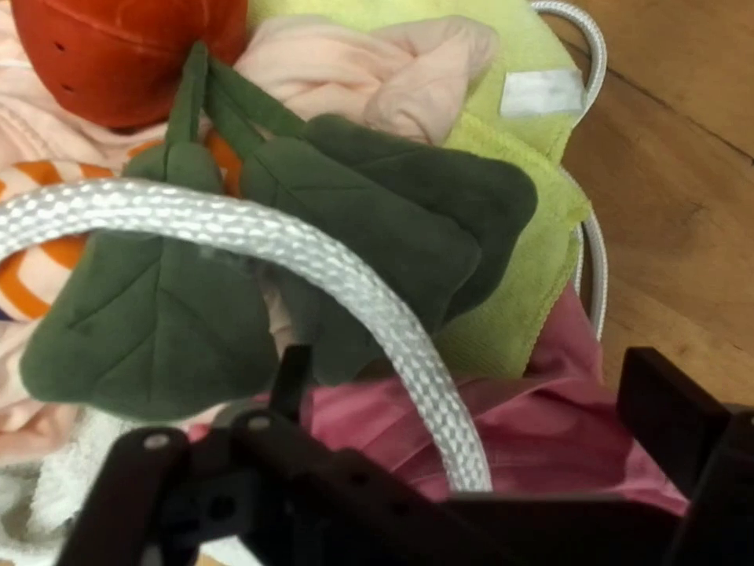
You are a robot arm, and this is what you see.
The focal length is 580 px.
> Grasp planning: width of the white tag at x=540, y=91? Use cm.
1.7 cm
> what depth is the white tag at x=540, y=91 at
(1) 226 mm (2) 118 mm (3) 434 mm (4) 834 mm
(1) 226 mm
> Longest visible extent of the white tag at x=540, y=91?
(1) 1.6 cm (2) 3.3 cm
(2) 3.3 cm
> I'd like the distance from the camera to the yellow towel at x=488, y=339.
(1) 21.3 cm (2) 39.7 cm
(1) 21.3 cm
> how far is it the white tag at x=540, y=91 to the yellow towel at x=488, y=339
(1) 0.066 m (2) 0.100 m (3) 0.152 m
(2) 0.100 m
